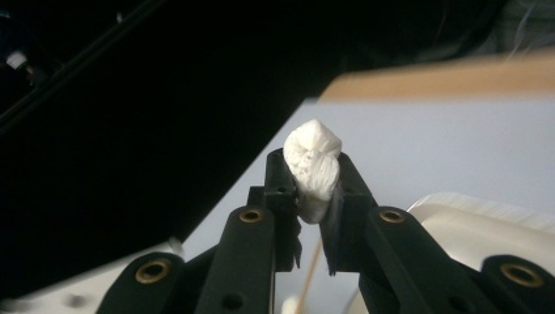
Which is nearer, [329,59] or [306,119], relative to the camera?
[306,119]

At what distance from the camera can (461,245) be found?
231 millimetres

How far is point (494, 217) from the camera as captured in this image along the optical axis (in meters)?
0.21

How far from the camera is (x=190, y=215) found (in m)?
1.00

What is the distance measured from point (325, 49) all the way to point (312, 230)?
990 millimetres

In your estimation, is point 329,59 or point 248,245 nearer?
point 248,245

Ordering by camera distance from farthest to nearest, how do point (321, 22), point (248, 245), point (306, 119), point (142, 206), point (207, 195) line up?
point (321, 22) > point (207, 195) > point (142, 206) > point (306, 119) > point (248, 245)

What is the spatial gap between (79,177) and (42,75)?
0.34 m

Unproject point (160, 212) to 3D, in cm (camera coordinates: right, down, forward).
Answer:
(-39.3, 18.6, 96.1)

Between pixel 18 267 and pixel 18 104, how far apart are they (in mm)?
487

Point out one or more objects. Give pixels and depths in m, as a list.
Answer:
- tray (471,221): 0.231 m
- skewer (312,267): 0.302 m

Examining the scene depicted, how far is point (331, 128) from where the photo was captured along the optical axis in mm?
457

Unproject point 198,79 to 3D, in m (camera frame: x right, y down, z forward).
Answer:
(-0.256, -0.258, 0.931)

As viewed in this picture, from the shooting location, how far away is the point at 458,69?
40.6 centimetres

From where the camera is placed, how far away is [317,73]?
116.3cm

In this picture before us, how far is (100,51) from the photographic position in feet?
2.65

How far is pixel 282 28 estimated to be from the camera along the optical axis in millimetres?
1042

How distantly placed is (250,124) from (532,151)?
2.833 feet
